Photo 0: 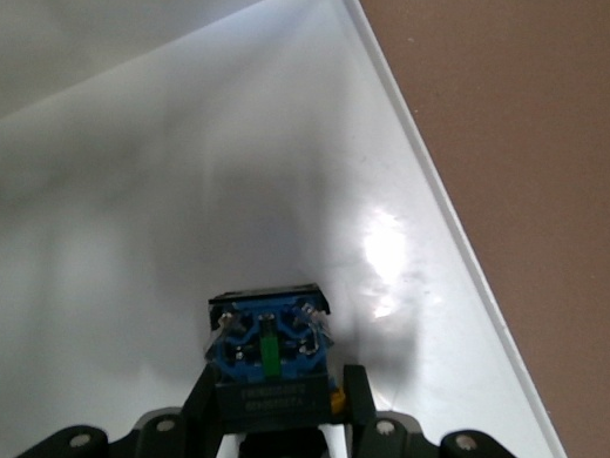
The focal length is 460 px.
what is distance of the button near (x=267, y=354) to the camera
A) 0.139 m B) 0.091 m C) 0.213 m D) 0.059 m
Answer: A) 0.139 m
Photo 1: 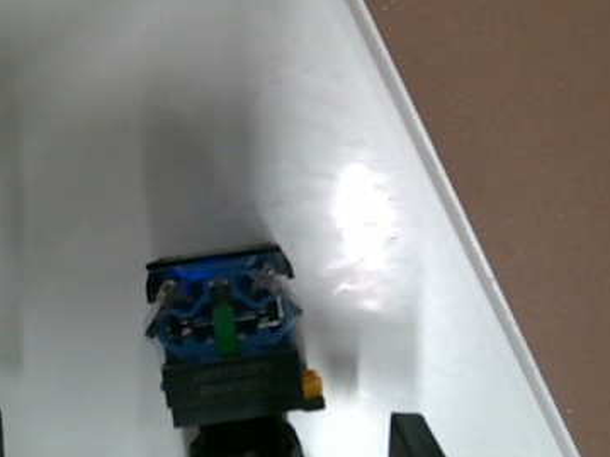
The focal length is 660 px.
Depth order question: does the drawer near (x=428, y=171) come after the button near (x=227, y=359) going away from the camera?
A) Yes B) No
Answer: A) Yes
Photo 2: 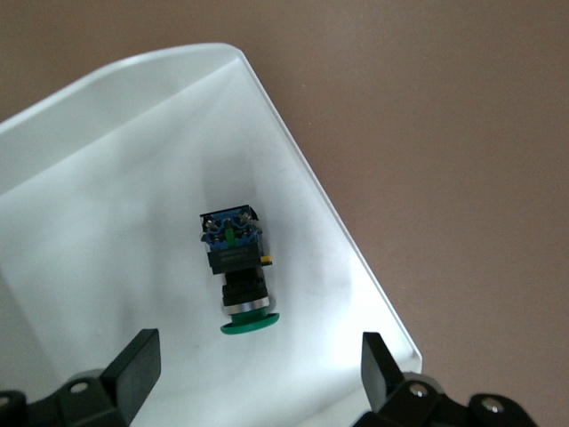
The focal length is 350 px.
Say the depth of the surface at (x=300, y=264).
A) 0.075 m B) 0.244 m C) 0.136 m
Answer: B) 0.244 m
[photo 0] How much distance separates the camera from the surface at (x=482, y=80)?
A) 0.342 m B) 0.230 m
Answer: B) 0.230 m
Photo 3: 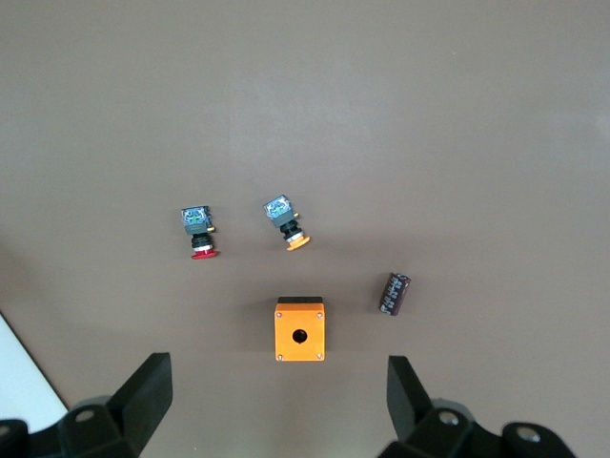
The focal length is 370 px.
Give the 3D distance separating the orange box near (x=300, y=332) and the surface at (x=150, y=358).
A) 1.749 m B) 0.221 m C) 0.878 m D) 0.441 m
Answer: D) 0.441 m
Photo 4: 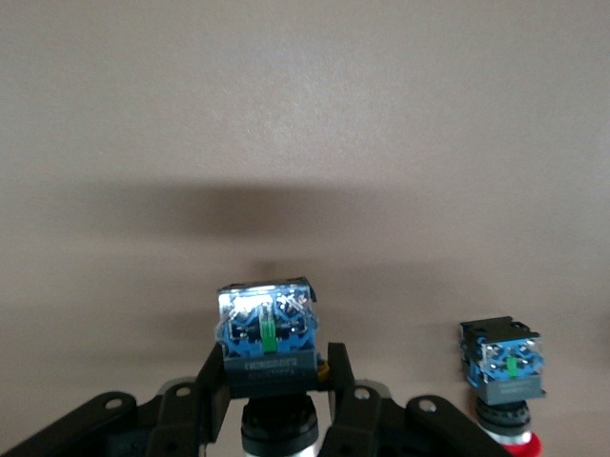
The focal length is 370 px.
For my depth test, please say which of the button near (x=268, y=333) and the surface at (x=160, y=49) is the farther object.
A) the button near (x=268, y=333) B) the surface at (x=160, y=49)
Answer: B) the surface at (x=160, y=49)
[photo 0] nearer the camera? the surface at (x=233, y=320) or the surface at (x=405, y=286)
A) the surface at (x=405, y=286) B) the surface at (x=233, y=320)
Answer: B) the surface at (x=233, y=320)
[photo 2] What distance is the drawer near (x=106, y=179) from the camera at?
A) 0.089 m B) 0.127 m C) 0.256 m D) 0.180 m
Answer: C) 0.256 m
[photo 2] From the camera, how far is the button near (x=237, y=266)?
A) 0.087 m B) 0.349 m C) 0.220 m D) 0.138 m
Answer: C) 0.220 m
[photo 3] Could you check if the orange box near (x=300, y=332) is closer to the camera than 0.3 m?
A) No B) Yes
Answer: A) No
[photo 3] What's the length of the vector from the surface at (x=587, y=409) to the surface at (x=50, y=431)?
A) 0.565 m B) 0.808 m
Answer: B) 0.808 m
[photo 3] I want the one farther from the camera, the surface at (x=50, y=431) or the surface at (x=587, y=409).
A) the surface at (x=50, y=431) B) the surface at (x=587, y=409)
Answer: B) the surface at (x=587, y=409)
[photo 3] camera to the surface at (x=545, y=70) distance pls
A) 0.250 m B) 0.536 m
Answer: B) 0.536 m
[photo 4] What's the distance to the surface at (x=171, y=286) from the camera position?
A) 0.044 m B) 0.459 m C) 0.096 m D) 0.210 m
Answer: D) 0.210 m
